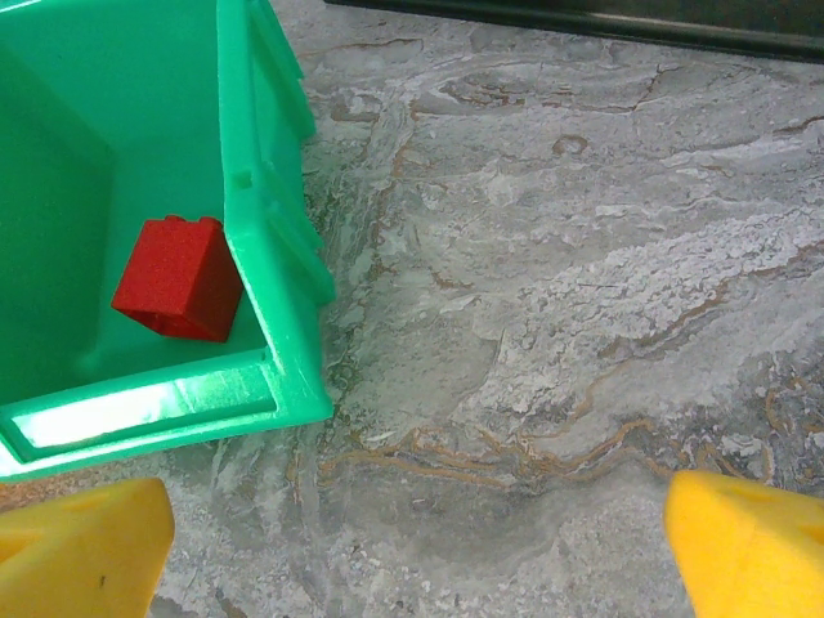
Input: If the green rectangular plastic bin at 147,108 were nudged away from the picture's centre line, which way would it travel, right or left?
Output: left
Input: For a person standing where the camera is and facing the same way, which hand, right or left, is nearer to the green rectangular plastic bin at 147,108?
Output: left
